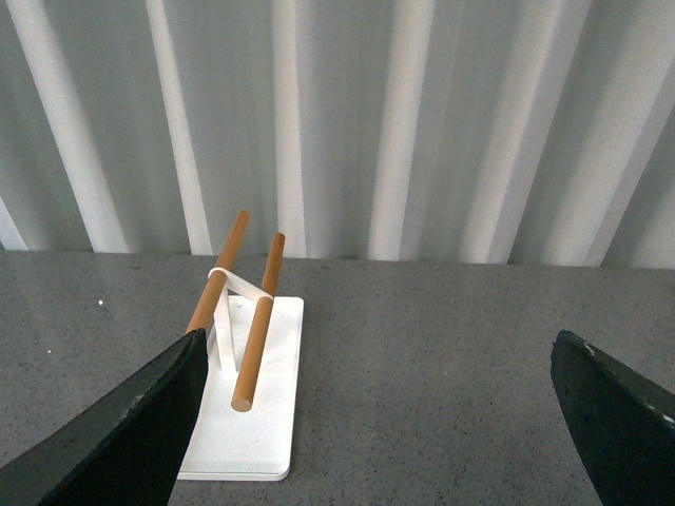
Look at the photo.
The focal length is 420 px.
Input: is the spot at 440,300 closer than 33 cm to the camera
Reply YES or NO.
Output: NO
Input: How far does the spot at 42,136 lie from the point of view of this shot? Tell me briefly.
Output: Around 60.6 cm.
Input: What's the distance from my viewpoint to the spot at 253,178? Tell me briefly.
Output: Roughly 65.2 cm from the viewpoint.
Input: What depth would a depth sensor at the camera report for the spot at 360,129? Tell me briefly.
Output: Roughly 59.9 cm.
